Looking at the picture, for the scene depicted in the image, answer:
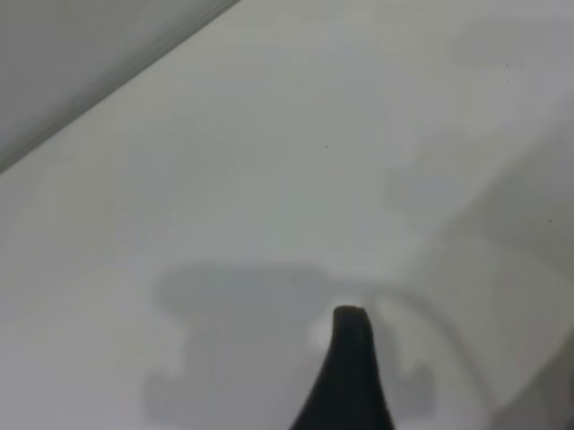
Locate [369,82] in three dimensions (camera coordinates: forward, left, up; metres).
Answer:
(0.359, -0.050, 0.091)

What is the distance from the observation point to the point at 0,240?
0.33 m

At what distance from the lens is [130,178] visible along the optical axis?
0.34 m

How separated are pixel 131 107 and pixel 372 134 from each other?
6.14 inches

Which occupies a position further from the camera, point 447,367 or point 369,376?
point 447,367

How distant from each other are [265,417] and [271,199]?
12.9 centimetres

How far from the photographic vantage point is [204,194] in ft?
1.12

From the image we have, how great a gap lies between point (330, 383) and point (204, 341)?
0.24m

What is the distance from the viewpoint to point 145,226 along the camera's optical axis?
336 mm

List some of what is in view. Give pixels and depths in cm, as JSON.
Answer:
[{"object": "bare table", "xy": [269, 179], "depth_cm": 34.4}]

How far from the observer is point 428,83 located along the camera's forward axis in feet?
1.18

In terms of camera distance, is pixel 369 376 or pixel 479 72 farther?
pixel 479 72

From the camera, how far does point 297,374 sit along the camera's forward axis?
321 mm

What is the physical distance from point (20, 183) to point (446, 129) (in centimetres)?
27.0

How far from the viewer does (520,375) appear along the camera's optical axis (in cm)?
32.4

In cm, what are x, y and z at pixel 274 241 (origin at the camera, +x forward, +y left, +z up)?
(33.6, 1.1, -1.2)

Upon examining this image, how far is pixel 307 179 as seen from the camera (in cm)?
34.4
